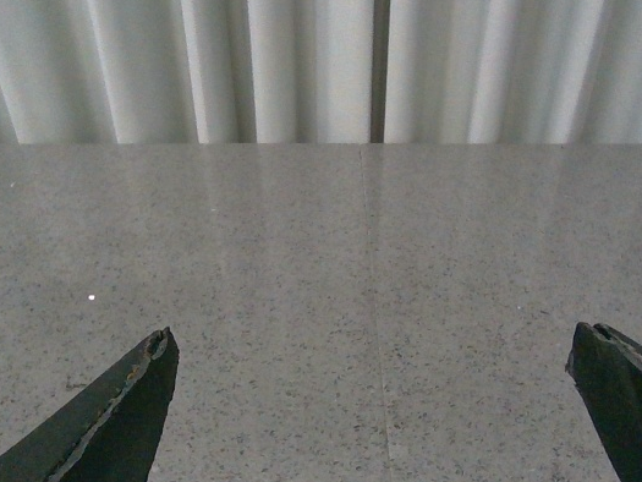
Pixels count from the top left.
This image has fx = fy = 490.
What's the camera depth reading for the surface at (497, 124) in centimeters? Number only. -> 67.2
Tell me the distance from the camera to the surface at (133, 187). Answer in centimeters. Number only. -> 54.6
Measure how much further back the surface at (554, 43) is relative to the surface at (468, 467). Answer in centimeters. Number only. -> 38.0
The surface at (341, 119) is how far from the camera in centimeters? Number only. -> 68.3
